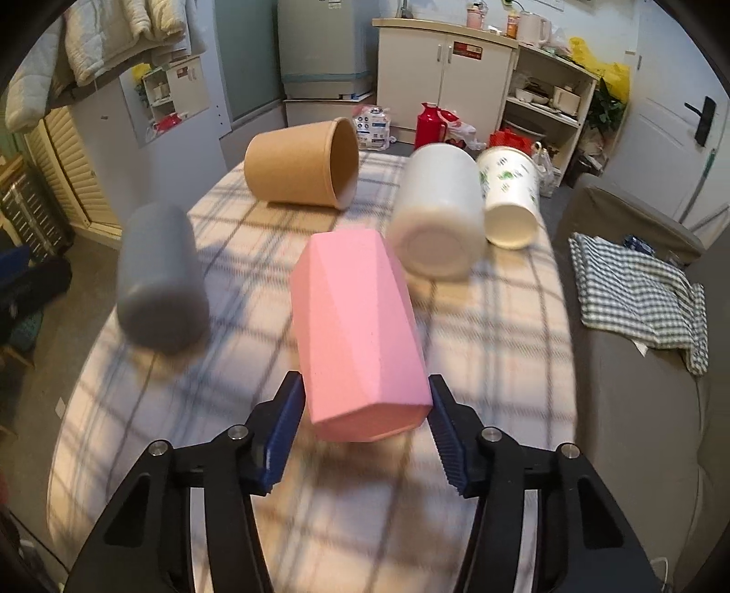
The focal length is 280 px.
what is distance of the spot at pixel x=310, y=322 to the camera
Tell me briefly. The depth of the spot at pixel x=310, y=322 is 11.8 centimetres.
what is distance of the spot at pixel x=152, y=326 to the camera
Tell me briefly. The depth of the spot at pixel x=152, y=326 is 14.0 centimetres.
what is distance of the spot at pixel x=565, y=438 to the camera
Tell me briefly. The depth of the spot at pixel x=565, y=438 is 13.8 centimetres.
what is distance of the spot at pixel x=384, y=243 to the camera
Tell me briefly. The depth of the spot at pixel x=384, y=243 is 14.7 centimetres.
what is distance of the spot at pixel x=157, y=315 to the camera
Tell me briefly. The depth of the spot at pixel x=157, y=315 is 13.8 centimetres.
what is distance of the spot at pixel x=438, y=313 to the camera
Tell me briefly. The depth of the spot at pixel x=438, y=313 is 19.5 centimetres.
